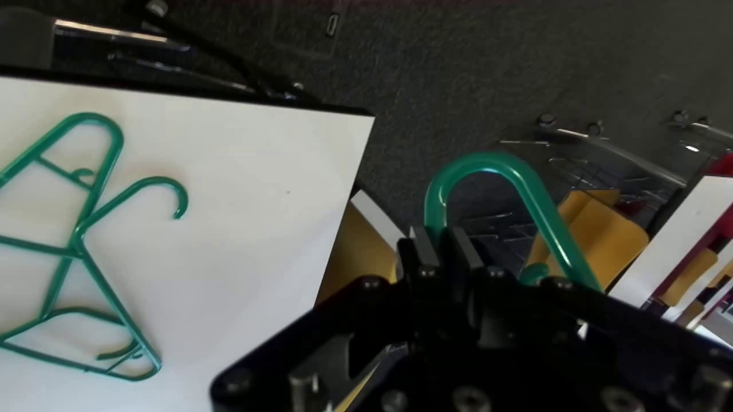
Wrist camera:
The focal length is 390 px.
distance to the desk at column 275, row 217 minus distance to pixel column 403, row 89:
-94 cm
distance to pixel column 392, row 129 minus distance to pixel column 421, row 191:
-30 cm
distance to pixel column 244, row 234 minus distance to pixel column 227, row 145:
8 cm
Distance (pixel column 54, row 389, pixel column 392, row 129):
126 cm
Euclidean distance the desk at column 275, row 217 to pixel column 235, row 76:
72 cm
